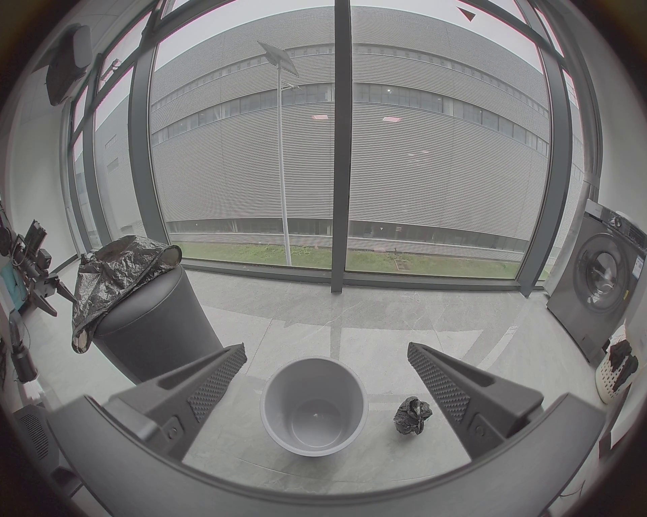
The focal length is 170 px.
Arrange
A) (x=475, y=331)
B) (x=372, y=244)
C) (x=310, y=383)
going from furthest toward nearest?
(x=372, y=244), (x=475, y=331), (x=310, y=383)

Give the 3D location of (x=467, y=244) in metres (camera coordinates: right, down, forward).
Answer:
(0.990, -0.098, 0.974)

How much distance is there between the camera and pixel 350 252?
1.115 metres

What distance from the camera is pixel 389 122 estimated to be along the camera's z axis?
0.709m

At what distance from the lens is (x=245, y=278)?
1091mm

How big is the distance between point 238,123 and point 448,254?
5.119 ft

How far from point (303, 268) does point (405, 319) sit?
2.307 feet

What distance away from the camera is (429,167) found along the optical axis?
2.619 ft

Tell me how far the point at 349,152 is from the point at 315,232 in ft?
1.701

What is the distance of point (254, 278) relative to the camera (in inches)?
43.34

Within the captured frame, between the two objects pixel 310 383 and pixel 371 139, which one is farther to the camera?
pixel 371 139

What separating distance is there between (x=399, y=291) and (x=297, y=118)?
3.682ft

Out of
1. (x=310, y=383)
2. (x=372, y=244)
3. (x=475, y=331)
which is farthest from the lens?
(x=372, y=244)

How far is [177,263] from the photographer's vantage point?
14.96 inches

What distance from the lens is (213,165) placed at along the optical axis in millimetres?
914

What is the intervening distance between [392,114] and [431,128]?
0.729 ft

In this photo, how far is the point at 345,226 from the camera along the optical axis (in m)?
0.820

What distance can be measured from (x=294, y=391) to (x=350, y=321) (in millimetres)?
448

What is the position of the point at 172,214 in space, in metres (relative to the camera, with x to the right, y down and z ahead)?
(-1.222, -0.360, 1.116)

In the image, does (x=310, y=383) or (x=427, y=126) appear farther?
(x=427, y=126)

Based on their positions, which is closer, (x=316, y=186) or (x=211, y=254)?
(x=316, y=186)

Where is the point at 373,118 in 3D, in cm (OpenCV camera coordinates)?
(26.0, -70.9, 71.6)

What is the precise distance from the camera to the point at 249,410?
429 millimetres
